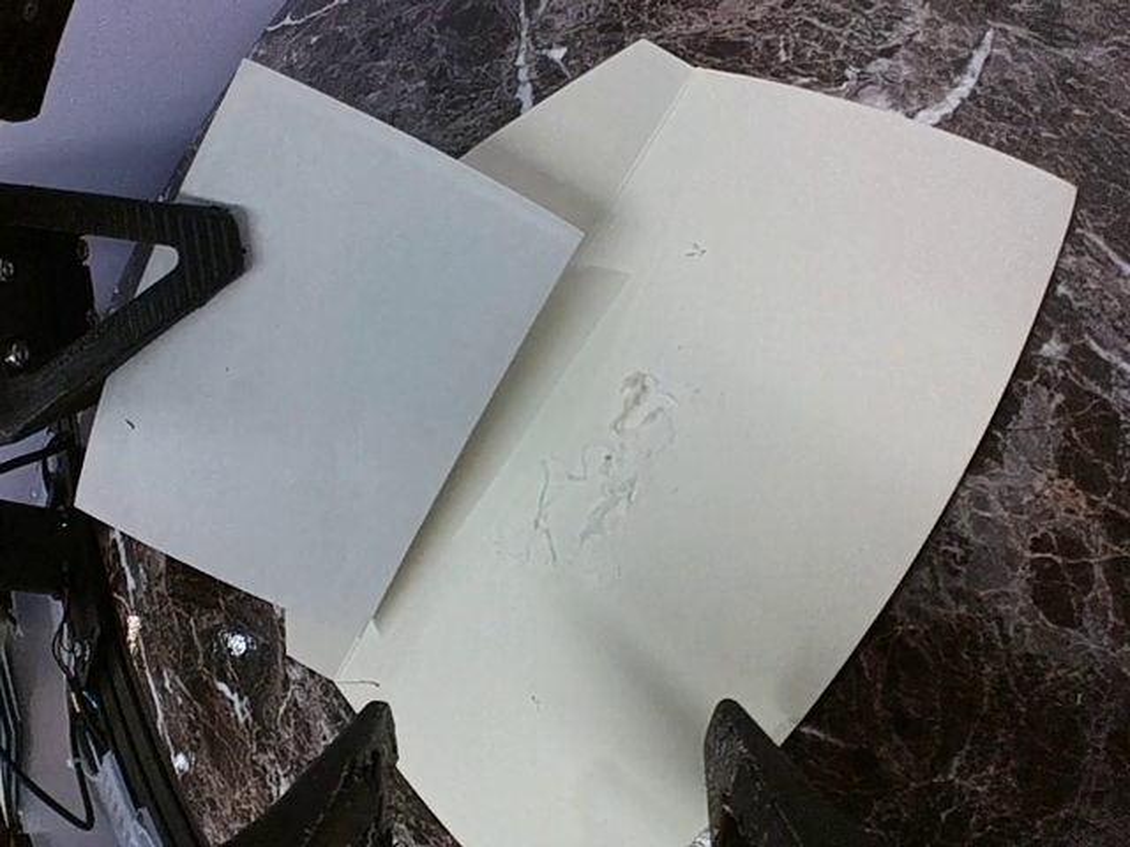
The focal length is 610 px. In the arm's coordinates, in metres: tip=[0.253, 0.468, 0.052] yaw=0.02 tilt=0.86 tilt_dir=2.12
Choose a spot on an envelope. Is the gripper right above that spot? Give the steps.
Envelope: pixel (724, 442)
Going straight down, the gripper lands at: (635, 697)
Offset right in the picture ≈ 0.023 m
Offset up in the picture ≈ 0.056 m
Picture right, in the arm's axes = (cos(yaw), sin(yaw)) = (cos(0.02), sin(0.02)) = (1.000, 0.020)
Picture up, in the arm's axes = (-sin(yaw), cos(yaw)) = (-0.020, 1.000)
Move = offset right · picture right + offset up · picture up = 0.023 · (1.000, 0.020) + 0.056 · (-0.020, 1.000) = (0.022, 0.056) m
Target = tip + move = (0.253, 0.468) + (0.022, 0.056) = (0.275, 0.524) m
Length of the move = √(0.022² + 0.056²) = 0.060 m
Lined up (within 0.02 m)? 0.060 ≥ 0.02, so no
